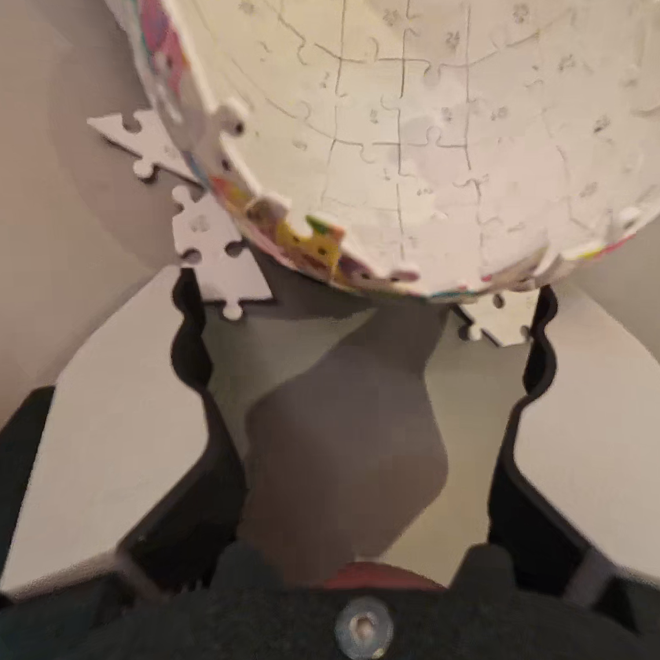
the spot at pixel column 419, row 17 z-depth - 5.3 inches
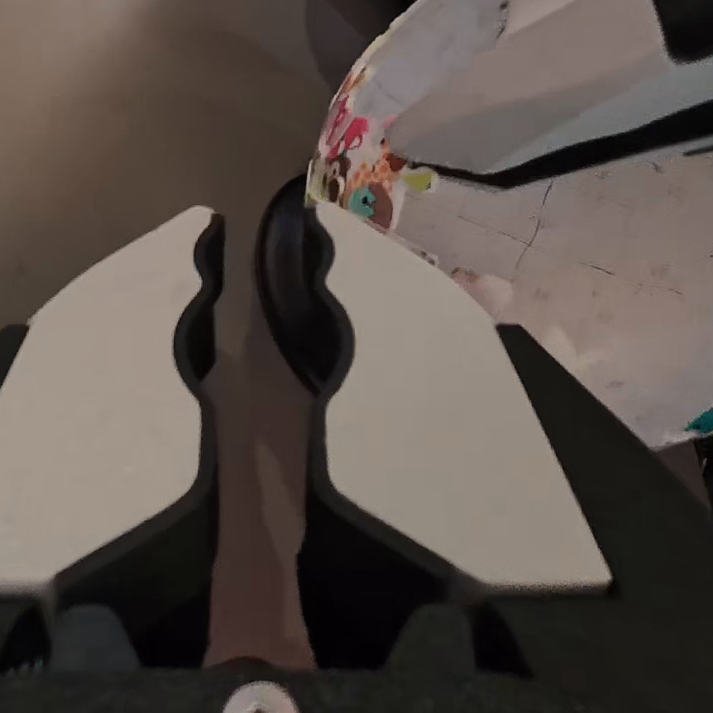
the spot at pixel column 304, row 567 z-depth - 7.1 inches
